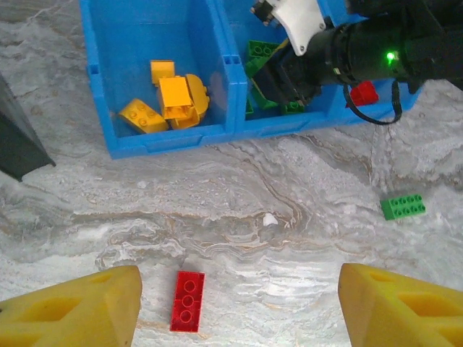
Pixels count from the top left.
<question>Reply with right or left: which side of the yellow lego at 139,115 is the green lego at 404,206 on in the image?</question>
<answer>Right</answer>
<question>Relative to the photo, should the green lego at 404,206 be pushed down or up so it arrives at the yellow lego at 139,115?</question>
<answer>Up</answer>
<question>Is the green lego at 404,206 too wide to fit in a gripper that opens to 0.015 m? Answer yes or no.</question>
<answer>Yes</answer>
